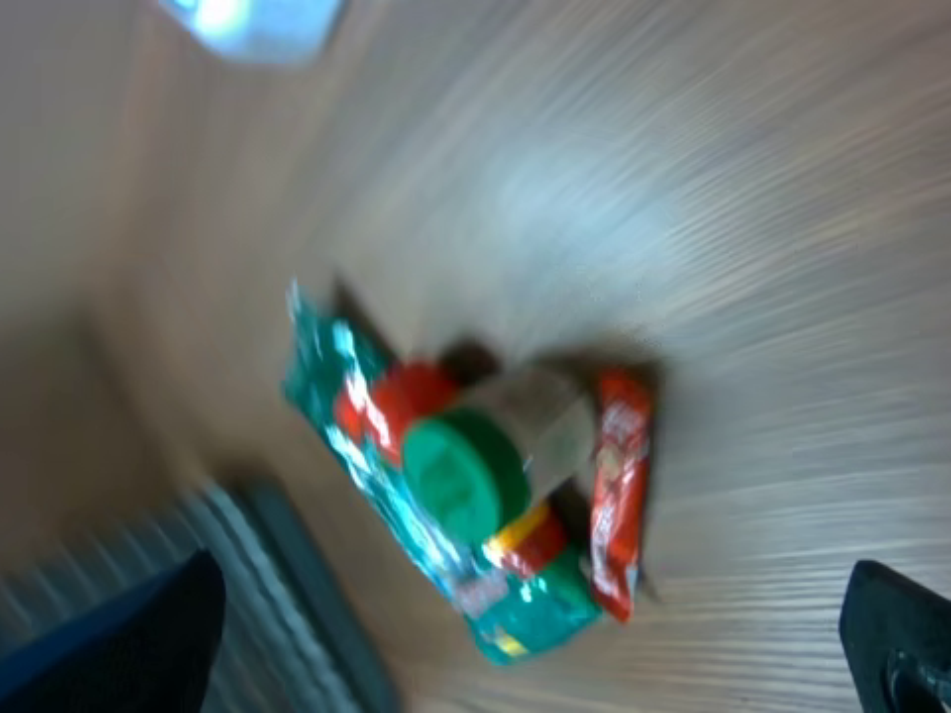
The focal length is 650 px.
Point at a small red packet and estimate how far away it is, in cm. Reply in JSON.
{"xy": [625, 397], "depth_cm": 31.7}
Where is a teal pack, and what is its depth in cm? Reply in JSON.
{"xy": [524, 620], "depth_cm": 43.2}
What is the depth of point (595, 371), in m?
0.33
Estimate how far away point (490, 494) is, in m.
0.29
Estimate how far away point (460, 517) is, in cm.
31.5
